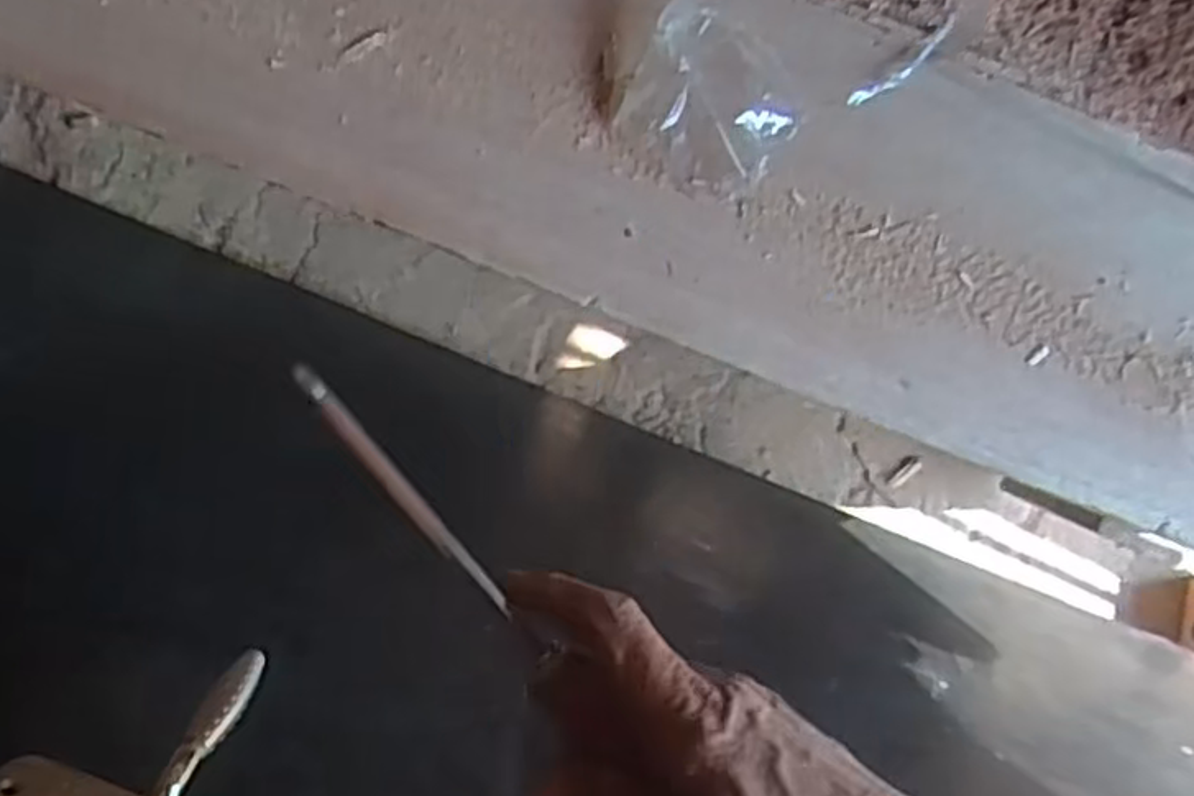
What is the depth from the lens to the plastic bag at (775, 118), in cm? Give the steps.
Opposite edges: (656, 34), (982, 30)
True size parallel to the image plane ≈ 12.3 cm
Size in pixels = √((982 − 656)² + (34 − 30)²) = 326 px
Focal length ≈ 1070 px
Depth = focal length × true size ÷ size in pixels = 1070 × 12.3 ÷ 326 = 40.4 cm
